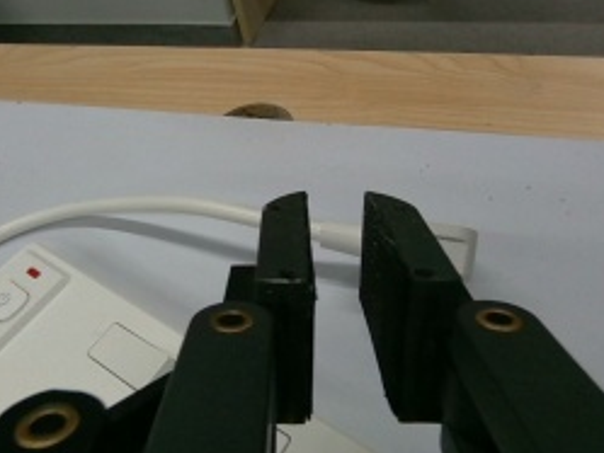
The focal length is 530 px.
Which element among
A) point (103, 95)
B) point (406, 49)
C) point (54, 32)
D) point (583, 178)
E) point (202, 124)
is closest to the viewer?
point (583, 178)

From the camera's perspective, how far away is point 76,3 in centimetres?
145.5

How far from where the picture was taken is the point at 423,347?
8.3cm

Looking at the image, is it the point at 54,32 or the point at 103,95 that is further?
the point at 54,32

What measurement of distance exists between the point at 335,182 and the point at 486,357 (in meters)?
0.179

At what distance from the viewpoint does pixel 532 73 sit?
0.307 metres

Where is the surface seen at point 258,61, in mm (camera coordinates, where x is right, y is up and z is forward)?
(-30, 112, 354)

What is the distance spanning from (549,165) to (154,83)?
0.252 meters

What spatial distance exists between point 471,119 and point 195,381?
0.862ft

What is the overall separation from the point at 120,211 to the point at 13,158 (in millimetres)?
101

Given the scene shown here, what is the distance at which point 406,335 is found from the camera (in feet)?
0.275

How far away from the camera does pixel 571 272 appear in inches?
7.76

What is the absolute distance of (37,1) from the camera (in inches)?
57.84

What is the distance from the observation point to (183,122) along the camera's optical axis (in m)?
0.285

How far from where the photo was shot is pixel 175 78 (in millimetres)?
354

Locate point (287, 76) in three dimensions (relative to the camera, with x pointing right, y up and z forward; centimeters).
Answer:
(-1.0, 9.8, 33.8)

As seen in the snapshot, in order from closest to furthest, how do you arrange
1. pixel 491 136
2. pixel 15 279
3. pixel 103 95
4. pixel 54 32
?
pixel 15 279
pixel 491 136
pixel 103 95
pixel 54 32

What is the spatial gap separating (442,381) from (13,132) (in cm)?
30.1

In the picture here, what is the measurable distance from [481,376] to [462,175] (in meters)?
0.180

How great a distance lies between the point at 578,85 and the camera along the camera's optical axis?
0.965 feet

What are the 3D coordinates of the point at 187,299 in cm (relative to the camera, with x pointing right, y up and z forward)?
(-4.6, -2.9, 21.1)

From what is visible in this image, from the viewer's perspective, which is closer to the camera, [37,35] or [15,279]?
[15,279]
